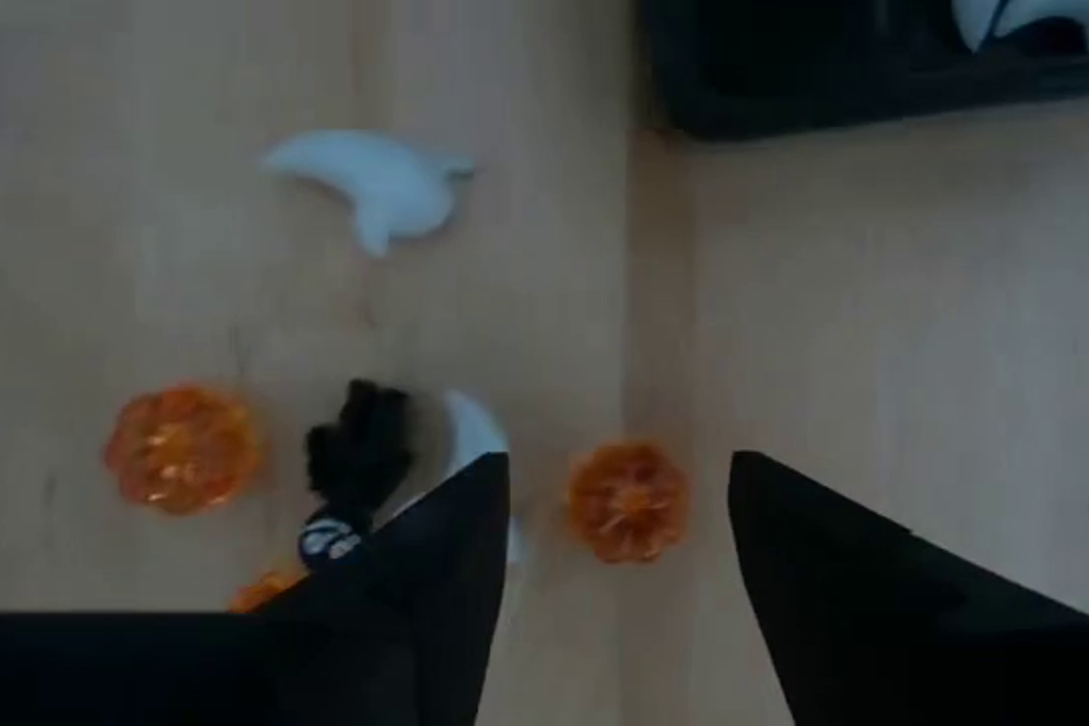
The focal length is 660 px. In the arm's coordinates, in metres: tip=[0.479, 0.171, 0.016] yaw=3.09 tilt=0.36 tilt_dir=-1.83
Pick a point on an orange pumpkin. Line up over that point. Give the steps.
Orange pumpkin: at (628, 501)
Where the gripper would land: (604, 463)
Error right in the image ≈ 0.004 m
Error up in the image ≈ -0.007 m
Image right, in the arm's axes = (cos(yaw), sin(yaw)) = (cos(3.09), sin(3.09)) = (-0.999, 0.052)
Image up, in the arm's axes = (-sin(yaw), cos(yaw)) = (-0.052, -0.999)
Move = error right · image right + error up · image up = 0.004 · (-0.999, 0.052) + (-0.007) · (-0.052, -0.999) = (-0.004, 0.007) m
New position = tip + move = (0.479, 0.171) + (-0.004, 0.007) = (0.475, 0.178) m
Distance to move = √((-0.004)² + 0.007²) = 0.008 m
Lined up already (within 0.02 m)? 0.008 < 0.02, so yes
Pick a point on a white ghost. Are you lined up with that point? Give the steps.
White ghost: at (374, 182)
Where the gripper would land: (604, 463)
Error right in the image ≈ -0.044 m
Error up in the image ≈ 0.052 m
Image right, in the arm's axes = (cos(yaw), sin(yaw)) = (cos(3.09), sin(3.09)) = (-0.999, 0.052)
Image up, in the arm's axes = (-sin(yaw), cos(yaw)) = (-0.052, -0.999)
Move = error right · image right + error up · image up = -0.044 · (-0.999, 0.052) + 0.052 · (-0.052, -0.999) = (0.041, -0.054) m
New position = tip + move = (0.479, 0.171) + (0.041, -0.054) = (0.520, 0.117) m
Distance to move = √(0.041² + (-0.054)²) = 0.068 m
Lined up (within 0.02 m)? 0.068 ≥ 0.02, so no
